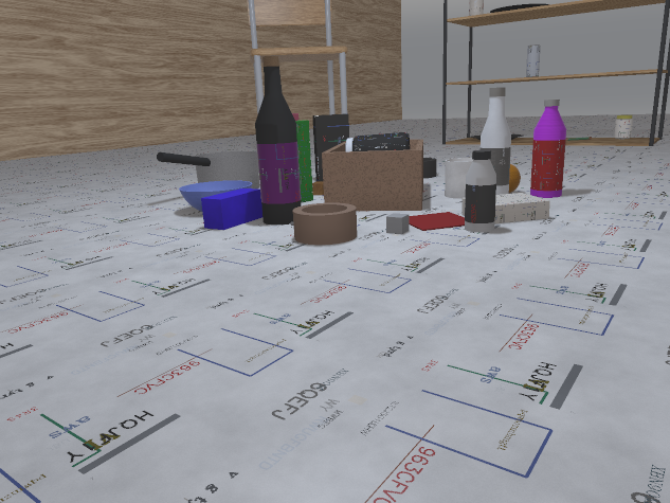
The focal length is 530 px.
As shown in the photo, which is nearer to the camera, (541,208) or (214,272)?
(214,272)

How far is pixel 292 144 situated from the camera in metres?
0.965

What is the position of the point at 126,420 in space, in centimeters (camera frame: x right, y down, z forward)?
(-15.2, 12.3, 38.4)

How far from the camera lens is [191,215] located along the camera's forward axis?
3.667 ft

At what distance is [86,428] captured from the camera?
37.7 cm

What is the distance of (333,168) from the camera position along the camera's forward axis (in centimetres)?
106.7

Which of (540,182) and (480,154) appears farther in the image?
(540,182)

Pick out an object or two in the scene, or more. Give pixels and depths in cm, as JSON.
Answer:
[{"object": "box", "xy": [519, 208], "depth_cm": 92.2}, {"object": "tile", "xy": [436, 220], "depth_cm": 95.4}, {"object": "pot", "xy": [219, 165], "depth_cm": 135.5}, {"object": "bottle", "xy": [276, 150], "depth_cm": 95.3}]

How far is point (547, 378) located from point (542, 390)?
0.065ft

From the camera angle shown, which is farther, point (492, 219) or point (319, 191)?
point (319, 191)

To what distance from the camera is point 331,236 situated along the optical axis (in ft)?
2.734

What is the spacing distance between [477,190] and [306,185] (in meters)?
0.464

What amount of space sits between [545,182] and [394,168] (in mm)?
340

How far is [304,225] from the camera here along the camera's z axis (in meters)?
0.838

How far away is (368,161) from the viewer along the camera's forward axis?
1.051 metres

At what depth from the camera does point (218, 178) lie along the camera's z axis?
53.72 inches

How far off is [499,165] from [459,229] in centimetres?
23.8

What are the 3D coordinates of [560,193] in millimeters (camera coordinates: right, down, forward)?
(486, -126, 1133)
